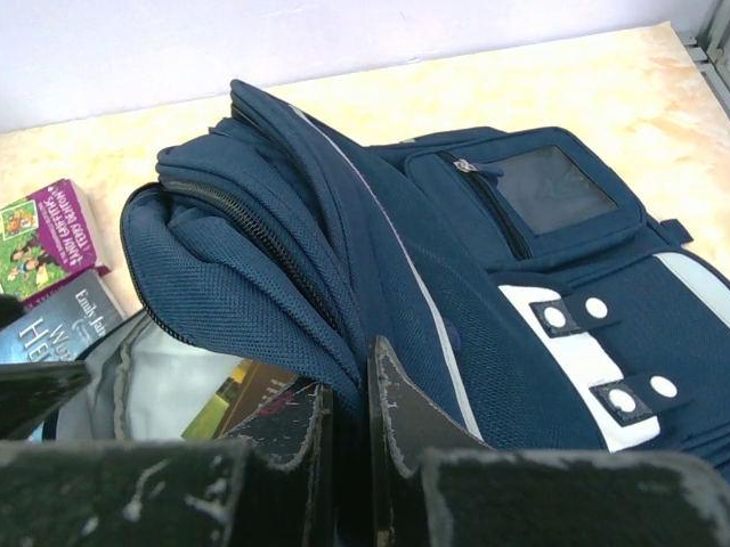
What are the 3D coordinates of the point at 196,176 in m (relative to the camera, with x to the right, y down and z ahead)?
(-0.052, -0.030, 0.152)

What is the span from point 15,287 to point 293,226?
1.560 feet

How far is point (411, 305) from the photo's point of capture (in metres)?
0.17

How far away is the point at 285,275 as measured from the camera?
129mm

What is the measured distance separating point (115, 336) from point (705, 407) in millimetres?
422

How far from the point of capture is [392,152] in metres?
0.45

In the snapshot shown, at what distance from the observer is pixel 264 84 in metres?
0.62

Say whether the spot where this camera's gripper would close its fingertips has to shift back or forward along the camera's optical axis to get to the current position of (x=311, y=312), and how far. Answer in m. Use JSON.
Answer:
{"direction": "back", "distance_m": 0.027}

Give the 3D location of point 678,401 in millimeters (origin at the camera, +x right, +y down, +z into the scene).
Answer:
(188, 77, 291)

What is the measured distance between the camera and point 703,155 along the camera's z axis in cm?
45.5

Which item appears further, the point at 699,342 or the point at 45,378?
the point at 699,342

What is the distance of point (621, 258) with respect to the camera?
358 millimetres

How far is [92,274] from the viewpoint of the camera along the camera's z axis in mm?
478

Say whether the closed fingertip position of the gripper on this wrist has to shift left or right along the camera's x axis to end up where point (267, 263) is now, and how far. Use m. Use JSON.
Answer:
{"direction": "left", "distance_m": 0.023}

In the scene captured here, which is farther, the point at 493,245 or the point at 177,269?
the point at 493,245

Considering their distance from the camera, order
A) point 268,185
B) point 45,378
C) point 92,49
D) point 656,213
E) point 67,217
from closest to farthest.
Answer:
1. point 268,185
2. point 45,378
3. point 656,213
4. point 67,217
5. point 92,49

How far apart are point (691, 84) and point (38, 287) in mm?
689

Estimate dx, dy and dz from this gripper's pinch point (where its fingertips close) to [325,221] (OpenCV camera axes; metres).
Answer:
(-0.010, -0.037, 0.003)

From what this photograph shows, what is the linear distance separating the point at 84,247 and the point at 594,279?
46.7 centimetres

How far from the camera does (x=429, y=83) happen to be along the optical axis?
57.0cm

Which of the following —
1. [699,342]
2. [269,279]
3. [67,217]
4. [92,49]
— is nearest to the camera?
[269,279]

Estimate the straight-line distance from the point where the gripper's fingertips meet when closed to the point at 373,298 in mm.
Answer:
15

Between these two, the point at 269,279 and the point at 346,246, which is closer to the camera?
the point at 269,279

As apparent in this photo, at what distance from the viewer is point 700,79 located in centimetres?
50.5

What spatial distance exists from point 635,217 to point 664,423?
15.6cm

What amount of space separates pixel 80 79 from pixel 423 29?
0.42 meters

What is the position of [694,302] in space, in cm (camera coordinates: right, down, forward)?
(22.3, 2.0, 32.9)
